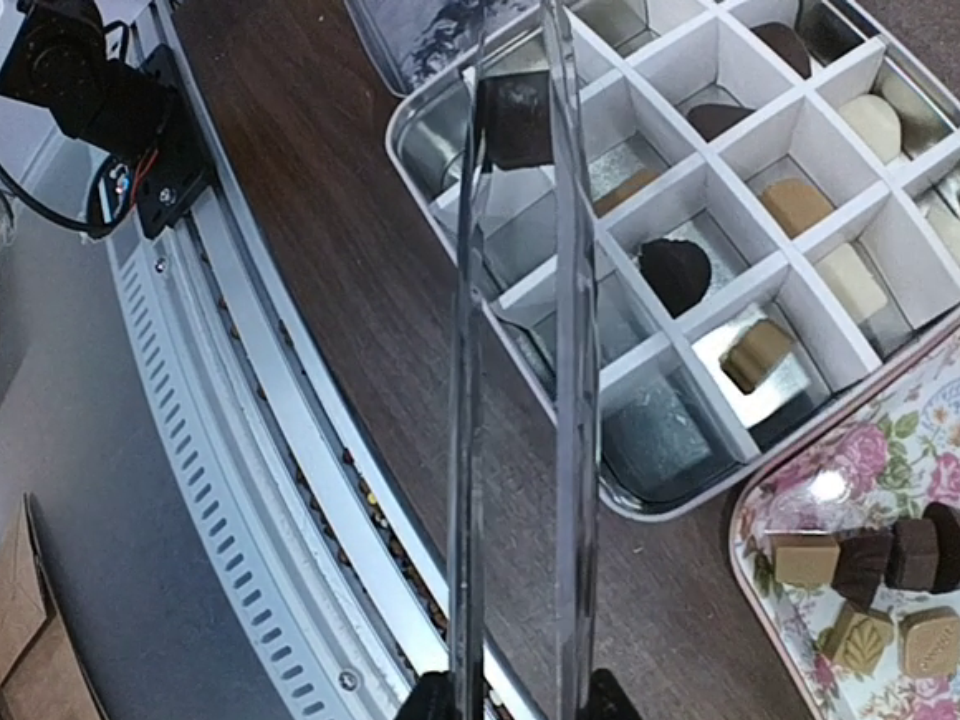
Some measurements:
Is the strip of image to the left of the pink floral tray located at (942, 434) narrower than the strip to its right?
no
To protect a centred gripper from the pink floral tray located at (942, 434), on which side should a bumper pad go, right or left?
right
